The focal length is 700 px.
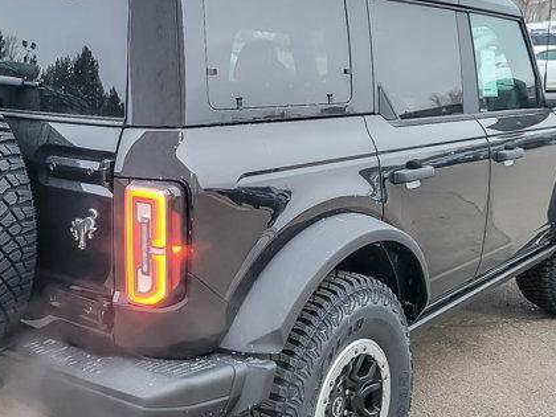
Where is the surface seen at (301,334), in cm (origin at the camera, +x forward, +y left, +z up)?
(226, -7, -40)

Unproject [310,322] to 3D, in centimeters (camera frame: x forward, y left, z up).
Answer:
(228, -10, -37)

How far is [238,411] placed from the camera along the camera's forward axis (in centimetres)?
207

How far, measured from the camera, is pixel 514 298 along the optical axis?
499cm

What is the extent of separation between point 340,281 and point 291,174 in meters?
0.45

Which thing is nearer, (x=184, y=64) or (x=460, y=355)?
(x=184, y=64)

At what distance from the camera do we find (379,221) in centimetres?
256

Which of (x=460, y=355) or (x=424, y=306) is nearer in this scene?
(x=424, y=306)

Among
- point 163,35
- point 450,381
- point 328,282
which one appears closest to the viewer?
point 163,35

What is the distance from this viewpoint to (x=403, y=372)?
268 cm

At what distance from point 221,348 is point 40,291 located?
0.63m

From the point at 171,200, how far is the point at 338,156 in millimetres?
753

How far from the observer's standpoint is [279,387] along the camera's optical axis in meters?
2.18

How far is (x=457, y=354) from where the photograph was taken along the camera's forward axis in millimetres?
4008

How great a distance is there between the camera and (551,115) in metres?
3.99

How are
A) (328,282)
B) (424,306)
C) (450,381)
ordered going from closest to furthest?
(328,282), (424,306), (450,381)

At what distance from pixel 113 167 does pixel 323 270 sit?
0.74 metres

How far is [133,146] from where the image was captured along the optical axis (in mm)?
1959

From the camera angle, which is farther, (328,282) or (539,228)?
(539,228)

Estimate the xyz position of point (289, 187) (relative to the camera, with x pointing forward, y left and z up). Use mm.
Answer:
(2233, -34, 67)

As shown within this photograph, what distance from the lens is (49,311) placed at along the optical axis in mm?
2208

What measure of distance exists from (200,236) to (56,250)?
1.66 ft

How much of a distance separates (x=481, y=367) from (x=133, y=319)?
2432 millimetres
